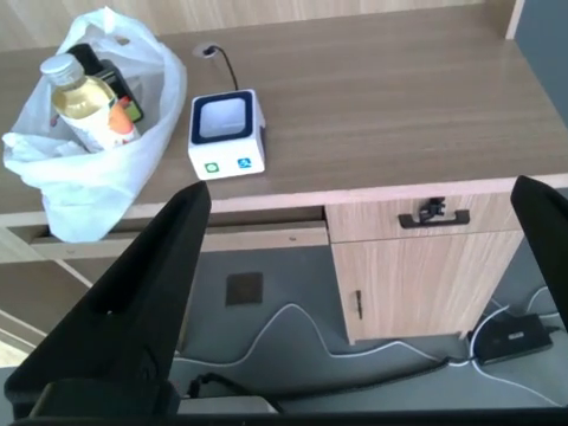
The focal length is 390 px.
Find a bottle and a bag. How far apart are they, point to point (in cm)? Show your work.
Bottle: at (84, 99), depth ≈ 47.0 cm
Bag: at (89, 184), depth ≈ 48.4 cm
Offset across the image ≈ 10.3 cm
Depth offset = 48.4 − 47.0 = 1.4 cm
Total distance = √(offset across the image² + depth offset²) = √(10.3² + 1.4²) = 10.4 cm
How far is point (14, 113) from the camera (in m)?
0.67
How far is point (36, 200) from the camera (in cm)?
54.9
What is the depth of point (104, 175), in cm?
49.4
